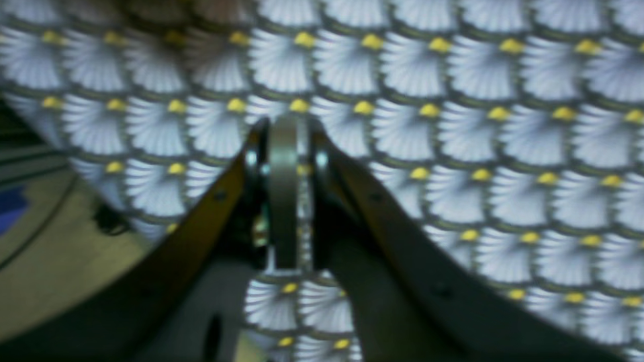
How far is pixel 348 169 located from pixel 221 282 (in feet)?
0.134

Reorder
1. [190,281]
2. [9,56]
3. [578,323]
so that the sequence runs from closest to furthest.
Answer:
[190,281] → [9,56] → [578,323]

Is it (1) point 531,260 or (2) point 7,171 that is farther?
(2) point 7,171

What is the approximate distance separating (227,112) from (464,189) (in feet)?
0.361

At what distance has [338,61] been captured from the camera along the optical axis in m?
0.150

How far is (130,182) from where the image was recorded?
0.157 m

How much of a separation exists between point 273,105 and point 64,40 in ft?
0.302

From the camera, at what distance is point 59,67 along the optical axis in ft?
0.477

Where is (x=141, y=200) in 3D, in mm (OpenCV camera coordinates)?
(-81, 9, 159)

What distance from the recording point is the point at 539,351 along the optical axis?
0.049 meters

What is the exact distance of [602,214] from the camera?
17.2 cm

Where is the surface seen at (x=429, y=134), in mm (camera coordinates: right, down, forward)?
(46, -20, 159)

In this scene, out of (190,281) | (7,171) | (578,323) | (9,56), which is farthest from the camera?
(7,171)

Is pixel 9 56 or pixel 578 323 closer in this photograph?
pixel 9 56

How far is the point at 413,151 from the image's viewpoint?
6.32 inches

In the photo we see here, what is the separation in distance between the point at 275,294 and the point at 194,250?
0.113 m

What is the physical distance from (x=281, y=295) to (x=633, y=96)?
0.577 feet

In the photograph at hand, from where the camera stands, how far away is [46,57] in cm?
14.4

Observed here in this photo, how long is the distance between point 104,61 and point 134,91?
1.7 cm

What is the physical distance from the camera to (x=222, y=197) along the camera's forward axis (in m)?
0.083

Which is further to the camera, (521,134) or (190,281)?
(521,134)

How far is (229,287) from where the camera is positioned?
0.262ft

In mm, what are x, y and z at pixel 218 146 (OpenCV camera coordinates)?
(-45, -15, 155)
